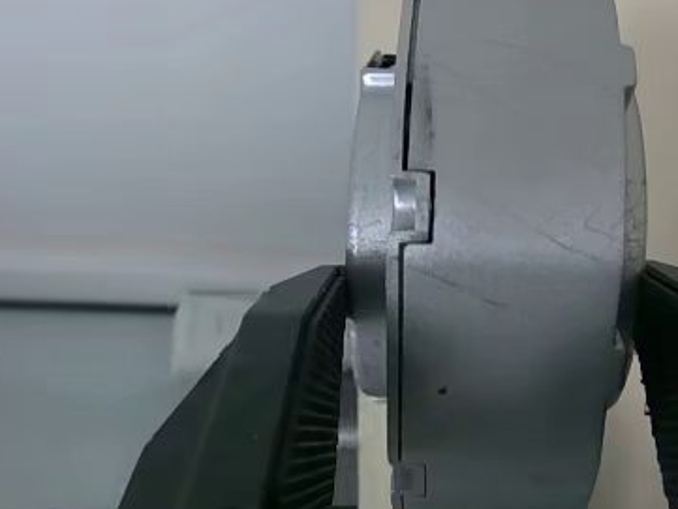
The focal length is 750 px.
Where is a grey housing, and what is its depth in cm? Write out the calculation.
Pixel: (496, 209)
Endpoints: (350, 232), (643, 242)
Size in the image = sqrt((643 - 350)^2 + (242 - 232)^2) = 293 px
Real size: about 3.6 cm
Distance from the camera = focal length * real size / size in the image = 750 * 3.6 / 293 = 9.2 cm
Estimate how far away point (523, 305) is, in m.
0.088
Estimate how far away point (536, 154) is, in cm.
9.1
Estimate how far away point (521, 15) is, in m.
0.104
